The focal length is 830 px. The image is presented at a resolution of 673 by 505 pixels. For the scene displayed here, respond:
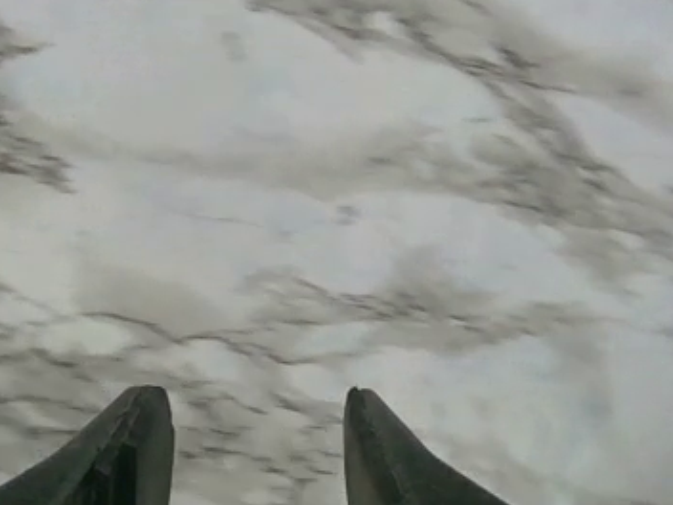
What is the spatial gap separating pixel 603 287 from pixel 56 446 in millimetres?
211

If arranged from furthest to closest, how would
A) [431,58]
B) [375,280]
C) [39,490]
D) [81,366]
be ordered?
[431,58] > [375,280] > [81,366] > [39,490]

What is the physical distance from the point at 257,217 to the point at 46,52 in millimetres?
102

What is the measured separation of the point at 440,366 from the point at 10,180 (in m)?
0.17

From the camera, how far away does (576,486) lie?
1.005ft

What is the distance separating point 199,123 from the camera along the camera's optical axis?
1.030ft

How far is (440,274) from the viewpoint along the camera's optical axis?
0.32 metres

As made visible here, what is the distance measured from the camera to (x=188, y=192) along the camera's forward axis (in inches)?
12.14

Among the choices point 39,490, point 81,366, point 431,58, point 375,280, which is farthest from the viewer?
point 431,58

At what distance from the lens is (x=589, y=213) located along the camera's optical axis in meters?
0.33

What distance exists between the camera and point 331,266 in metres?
0.31

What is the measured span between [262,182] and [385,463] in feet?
0.72

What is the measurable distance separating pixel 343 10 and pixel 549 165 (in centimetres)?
10.0

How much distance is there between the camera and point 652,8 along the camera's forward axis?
0.35 metres

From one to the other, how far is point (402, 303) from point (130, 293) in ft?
0.33

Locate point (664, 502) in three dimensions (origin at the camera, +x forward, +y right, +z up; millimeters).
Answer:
(309, 121, -93)

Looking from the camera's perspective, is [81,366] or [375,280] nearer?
[81,366]

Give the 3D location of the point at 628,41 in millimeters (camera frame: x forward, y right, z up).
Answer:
(344, 116, 84)

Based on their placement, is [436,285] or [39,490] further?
[436,285]

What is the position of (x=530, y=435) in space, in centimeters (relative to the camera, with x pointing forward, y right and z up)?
(30.8, 7.1, -6.8)

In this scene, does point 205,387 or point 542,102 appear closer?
point 205,387

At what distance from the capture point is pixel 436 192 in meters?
0.32

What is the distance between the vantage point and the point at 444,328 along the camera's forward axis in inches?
12.25
